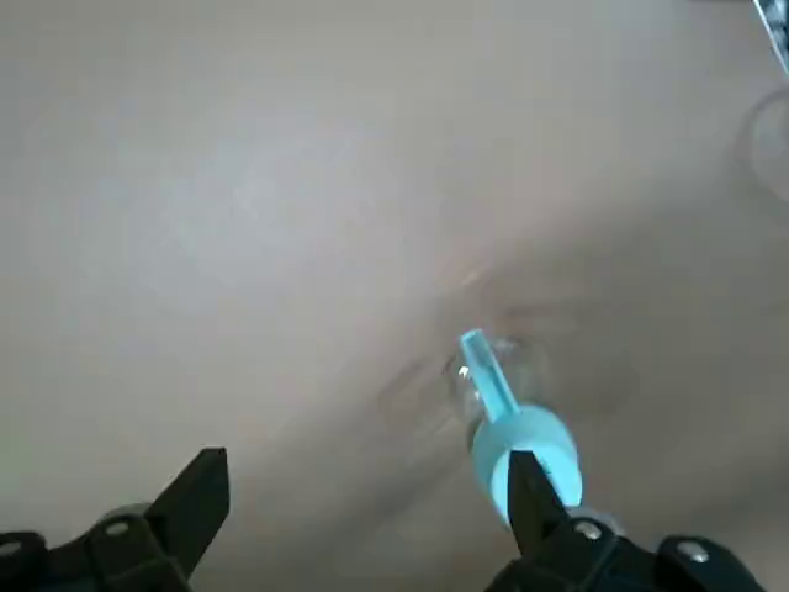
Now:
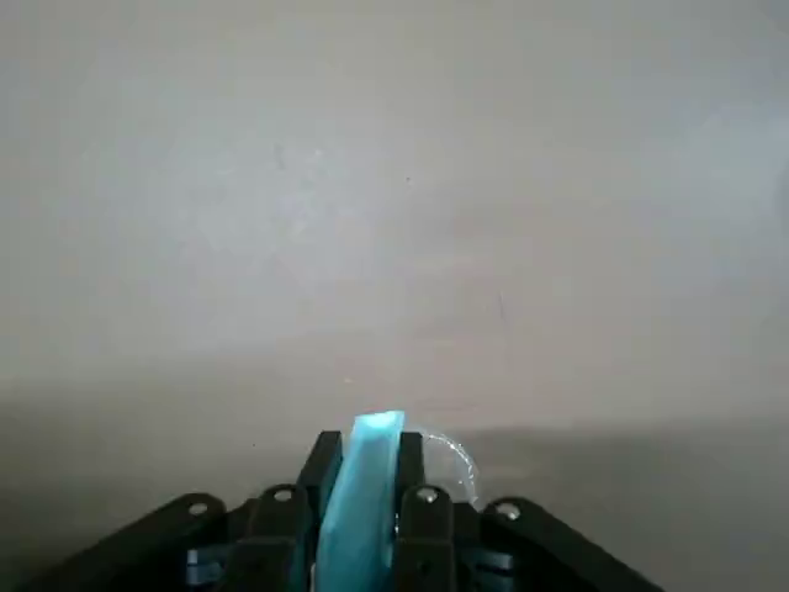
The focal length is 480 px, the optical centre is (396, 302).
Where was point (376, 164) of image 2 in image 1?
[408, 280]
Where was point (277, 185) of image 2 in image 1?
[339, 326]
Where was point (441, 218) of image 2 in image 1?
[475, 301]
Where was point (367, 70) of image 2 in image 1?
[370, 212]
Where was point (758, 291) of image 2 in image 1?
[729, 259]
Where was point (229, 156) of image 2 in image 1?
[292, 318]
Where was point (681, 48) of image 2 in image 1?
[606, 100]
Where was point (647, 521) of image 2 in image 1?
[705, 448]
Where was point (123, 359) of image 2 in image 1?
[281, 493]
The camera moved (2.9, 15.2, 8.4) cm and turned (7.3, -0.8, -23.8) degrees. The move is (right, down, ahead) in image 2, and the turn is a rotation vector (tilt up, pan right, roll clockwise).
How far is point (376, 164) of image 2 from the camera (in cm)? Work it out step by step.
Same point in image 1: (408, 280)
Lens distortion: small
With the camera's turn undone = (408, 280) rotated by (-7.3, 0.8, 23.8) degrees = (410, 348)
Disparity in y = 348 - 164 = 184 px
Pixels from centre = 348 - 302 = 46 px
Depth = (focal length * move down - pixels from centre * move ahead) / disparity = (480 * 15.2 - 46 * 8.4) / 184 = (7296 - 386.4) / 184 = 6909.6 / 184 = 37.6 cm
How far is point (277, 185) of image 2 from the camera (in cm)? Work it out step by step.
Same point in image 1: (339, 326)
Lens distortion: small
With the camera's turn undone = (339, 326) rotated by (-7.3, 0.8, 23.8) degrees = (328, 362)
Disparity in y = 362 - 185 = 177 px
Pixels from centre = 362 - 302 = 60 px
Depth = (focal length * move down - pixels from centre * move ahead) / disparity = (480 * 15.2 - 60 * 8.4) / 177 = (7296 - 504) / 177 = 6792 / 177 = 38.4 cm
